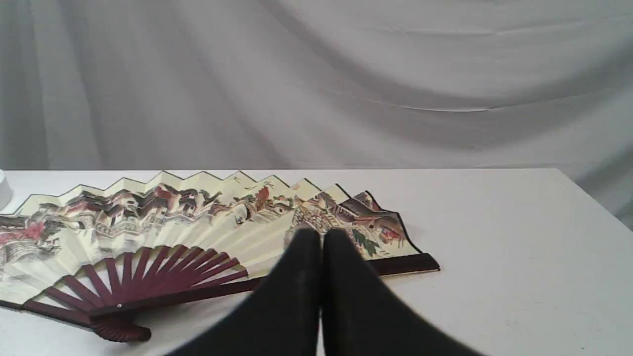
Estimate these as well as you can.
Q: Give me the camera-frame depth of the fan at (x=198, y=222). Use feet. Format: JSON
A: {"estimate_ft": 1.8}
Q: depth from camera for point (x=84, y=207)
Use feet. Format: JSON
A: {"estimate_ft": 1.9}
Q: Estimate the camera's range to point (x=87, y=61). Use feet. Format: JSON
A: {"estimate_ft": 4.6}
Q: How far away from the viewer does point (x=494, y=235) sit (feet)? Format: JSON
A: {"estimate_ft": 1.7}
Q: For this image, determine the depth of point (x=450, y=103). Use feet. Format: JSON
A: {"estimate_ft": 4.9}
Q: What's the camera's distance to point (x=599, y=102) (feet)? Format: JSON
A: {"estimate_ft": 4.9}
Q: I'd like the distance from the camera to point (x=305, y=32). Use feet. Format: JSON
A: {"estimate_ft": 4.7}
